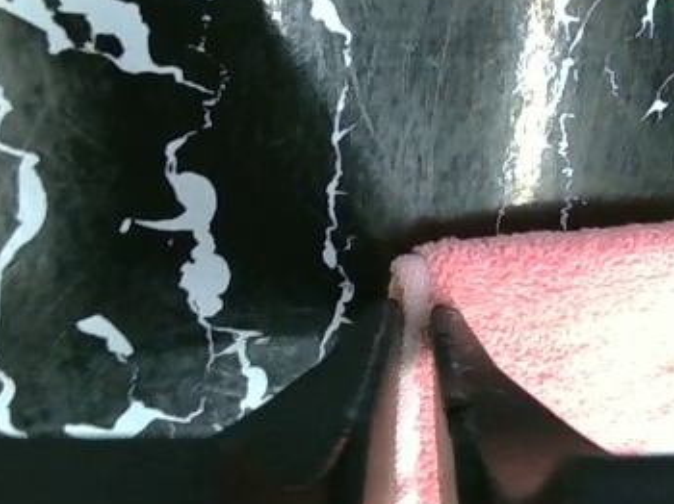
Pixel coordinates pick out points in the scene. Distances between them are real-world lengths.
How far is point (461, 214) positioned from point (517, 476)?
85 millimetres

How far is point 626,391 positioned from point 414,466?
5.4 centimetres

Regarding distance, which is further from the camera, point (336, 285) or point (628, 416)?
point (628, 416)

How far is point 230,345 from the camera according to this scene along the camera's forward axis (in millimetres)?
146

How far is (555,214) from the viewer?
0.501 feet

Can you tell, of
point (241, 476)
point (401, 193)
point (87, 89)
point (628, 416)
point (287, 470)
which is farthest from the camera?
point (628, 416)

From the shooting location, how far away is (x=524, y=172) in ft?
0.480

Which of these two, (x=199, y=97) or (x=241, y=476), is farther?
(x=199, y=97)

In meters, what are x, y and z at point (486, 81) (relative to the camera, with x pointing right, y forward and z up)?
(0.027, 0.135, 0.031)

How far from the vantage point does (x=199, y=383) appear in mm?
148

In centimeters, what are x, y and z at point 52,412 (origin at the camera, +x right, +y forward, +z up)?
(-5.1, 14.3, -2.9)

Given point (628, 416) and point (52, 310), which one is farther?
point (628, 416)

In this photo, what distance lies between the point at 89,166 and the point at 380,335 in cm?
5.4

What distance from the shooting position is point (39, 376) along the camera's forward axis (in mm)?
139

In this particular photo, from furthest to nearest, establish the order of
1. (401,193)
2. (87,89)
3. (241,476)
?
(401,193) > (87,89) > (241,476)

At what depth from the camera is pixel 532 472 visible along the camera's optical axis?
0.229 ft

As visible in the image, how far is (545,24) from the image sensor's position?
133 mm

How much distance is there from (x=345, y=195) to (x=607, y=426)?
0.091 metres

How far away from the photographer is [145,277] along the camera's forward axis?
0.444ft

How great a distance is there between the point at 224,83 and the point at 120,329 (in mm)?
48

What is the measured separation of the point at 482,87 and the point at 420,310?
45 mm

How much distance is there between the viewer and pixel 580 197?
153mm

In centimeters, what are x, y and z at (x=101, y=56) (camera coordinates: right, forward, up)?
(-3.5, 11.7, 3.0)
